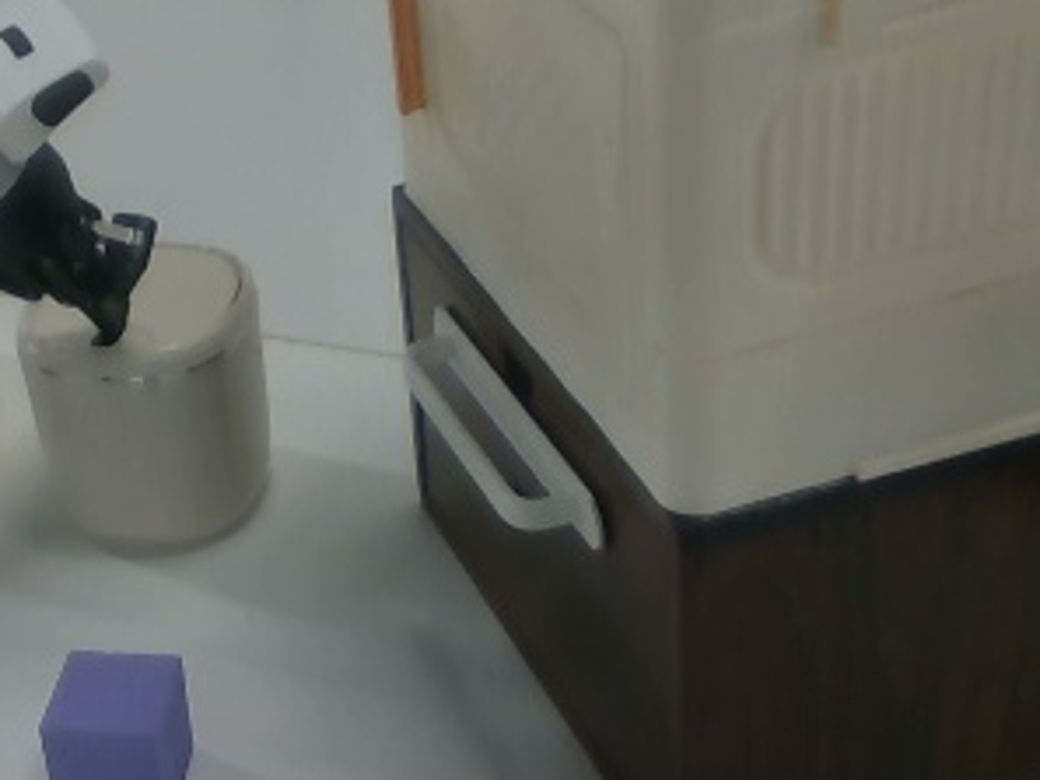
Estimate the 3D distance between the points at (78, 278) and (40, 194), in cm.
8.4
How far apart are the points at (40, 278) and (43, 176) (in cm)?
9.3
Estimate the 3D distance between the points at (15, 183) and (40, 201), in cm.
1.9
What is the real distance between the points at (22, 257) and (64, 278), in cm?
5.5
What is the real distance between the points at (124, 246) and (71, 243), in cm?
2.7
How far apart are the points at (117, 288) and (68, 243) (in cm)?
5.0
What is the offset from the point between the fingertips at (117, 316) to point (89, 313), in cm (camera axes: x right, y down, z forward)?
-1.4, 0.0, -2.5
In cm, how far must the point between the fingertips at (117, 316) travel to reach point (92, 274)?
5.1
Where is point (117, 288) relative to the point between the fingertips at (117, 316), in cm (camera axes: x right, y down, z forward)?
0.3, -1.0, -6.8
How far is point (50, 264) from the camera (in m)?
1.09
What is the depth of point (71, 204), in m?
1.07
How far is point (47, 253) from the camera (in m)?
1.09
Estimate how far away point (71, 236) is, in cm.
107.5
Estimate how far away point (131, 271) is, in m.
1.10
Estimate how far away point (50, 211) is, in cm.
105.1
